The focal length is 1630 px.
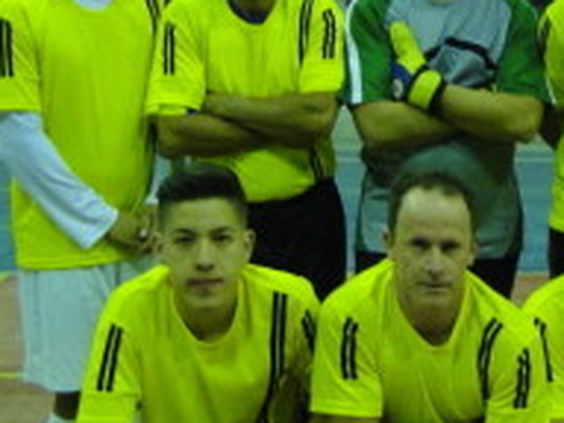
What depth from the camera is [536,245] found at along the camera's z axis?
9737mm

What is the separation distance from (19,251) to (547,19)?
1584 mm

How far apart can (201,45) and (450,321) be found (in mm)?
1062

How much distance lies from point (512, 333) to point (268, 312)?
597 mm

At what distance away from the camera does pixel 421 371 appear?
12.9ft

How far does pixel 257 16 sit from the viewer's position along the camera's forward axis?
4.46 metres

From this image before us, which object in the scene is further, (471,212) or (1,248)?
(1,248)

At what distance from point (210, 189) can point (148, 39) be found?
68 cm

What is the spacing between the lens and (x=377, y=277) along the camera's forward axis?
4.02 metres

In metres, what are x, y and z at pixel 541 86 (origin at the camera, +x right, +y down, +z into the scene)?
(0.72, -0.34, 4.46)

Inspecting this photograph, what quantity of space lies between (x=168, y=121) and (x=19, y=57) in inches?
16.1

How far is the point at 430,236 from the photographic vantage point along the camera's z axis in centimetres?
377

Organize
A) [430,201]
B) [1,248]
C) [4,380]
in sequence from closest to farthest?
1. [430,201]
2. [4,380]
3. [1,248]

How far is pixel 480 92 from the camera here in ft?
14.3

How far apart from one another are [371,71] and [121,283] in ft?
2.86

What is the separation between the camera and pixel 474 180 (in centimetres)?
446

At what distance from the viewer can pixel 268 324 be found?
4009 mm

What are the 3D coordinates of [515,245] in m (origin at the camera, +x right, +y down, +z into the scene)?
(0.66, 0.10, 4.58)

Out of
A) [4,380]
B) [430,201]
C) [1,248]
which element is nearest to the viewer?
[430,201]

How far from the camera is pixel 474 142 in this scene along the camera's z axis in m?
4.45

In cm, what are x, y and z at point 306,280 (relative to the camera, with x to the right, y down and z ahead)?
(7, 18, 442)

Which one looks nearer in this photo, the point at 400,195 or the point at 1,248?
the point at 400,195
